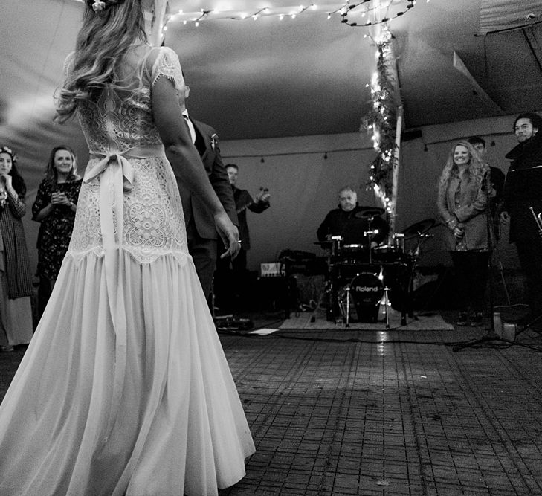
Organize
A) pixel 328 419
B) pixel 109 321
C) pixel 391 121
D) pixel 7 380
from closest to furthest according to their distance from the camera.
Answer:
pixel 109 321 < pixel 328 419 < pixel 7 380 < pixel 391 121

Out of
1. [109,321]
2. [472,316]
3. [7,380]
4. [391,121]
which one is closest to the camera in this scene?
[109,321]

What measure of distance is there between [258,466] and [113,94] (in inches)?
51.4

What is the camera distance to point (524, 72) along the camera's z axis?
20.9ft

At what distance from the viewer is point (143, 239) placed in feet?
5.66

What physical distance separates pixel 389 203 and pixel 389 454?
18.8ft

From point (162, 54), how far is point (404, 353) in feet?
10.6

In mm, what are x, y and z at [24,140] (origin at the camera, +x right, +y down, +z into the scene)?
(-2581, -1123, 6184)

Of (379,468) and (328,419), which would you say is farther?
(328,419)

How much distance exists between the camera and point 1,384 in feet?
11.2

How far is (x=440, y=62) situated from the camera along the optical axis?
7.10m

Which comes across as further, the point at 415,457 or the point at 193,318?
the point at 415,457

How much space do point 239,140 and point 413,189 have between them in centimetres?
288

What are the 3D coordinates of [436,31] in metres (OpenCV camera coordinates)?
(1.86, -2.43, 6.63)

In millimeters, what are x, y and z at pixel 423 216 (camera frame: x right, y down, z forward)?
(2284, -468, 8836)

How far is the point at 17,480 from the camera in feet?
5.40

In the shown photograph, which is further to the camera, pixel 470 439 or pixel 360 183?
pixel 360 183

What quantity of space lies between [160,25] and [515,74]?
12.8 feet

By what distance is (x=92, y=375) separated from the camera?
1.66 metres

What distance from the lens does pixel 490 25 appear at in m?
6.30

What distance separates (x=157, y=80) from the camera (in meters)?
1.69

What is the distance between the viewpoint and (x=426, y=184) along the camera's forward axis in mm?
8812

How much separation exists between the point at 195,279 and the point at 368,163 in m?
7.60
